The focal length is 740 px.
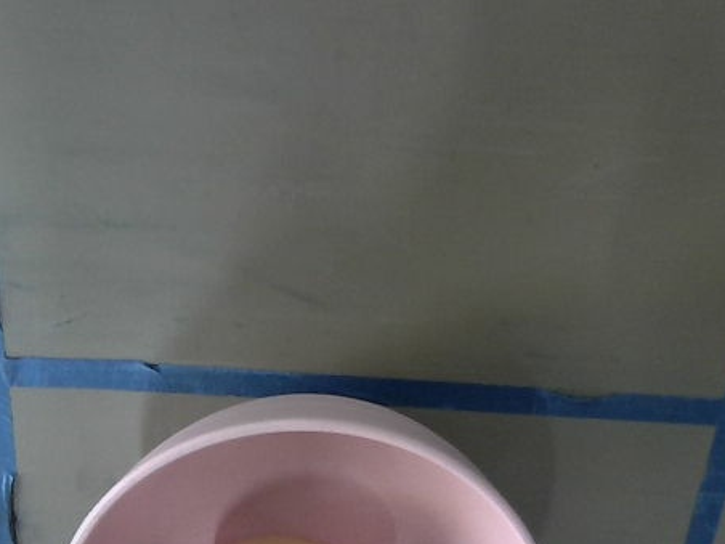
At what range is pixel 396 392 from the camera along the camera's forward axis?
9.24 inches

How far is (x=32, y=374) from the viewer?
0.751 feet

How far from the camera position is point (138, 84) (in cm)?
20.7

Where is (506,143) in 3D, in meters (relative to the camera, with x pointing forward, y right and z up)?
(0.215, 0.041, 0.037)

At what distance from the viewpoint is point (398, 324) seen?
0.228 metres

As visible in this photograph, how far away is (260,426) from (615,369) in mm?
122

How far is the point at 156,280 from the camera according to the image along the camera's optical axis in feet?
0.727

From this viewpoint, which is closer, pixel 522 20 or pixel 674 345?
pixel 522 20

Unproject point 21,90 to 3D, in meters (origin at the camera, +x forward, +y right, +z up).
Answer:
(0.206, -0.095, 0.051)

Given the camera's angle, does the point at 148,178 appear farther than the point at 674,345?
No

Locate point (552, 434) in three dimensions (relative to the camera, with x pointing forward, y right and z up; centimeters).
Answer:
(24.2, 6.2, -5.3)

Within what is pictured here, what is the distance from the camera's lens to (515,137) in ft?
0.705

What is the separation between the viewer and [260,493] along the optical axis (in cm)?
23.5

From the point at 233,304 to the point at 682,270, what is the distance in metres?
0.136

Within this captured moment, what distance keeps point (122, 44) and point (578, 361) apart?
0.164m

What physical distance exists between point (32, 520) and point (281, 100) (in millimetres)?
163

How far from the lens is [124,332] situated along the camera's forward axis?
22.6 centimetres

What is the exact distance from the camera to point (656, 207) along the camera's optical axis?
0.222 meters

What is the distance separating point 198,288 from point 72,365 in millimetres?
48

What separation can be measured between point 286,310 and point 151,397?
52 millimetres

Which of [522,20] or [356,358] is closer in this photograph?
[522,20]
